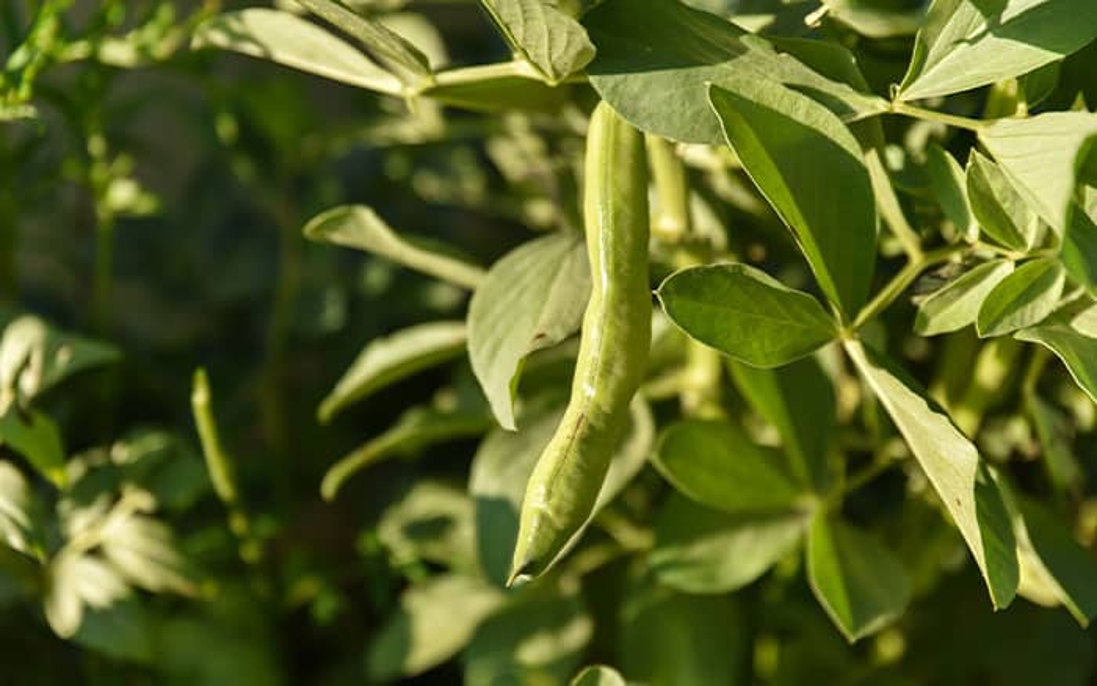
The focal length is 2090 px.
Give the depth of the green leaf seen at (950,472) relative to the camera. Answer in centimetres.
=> 57.8
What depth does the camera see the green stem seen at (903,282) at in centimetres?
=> 62.5
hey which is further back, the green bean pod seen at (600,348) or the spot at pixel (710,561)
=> spot at pixel (710,561)
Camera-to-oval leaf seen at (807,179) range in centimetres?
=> 59.2
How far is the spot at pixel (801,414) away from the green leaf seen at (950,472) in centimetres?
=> 13.9
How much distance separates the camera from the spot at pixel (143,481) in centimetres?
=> 79.2
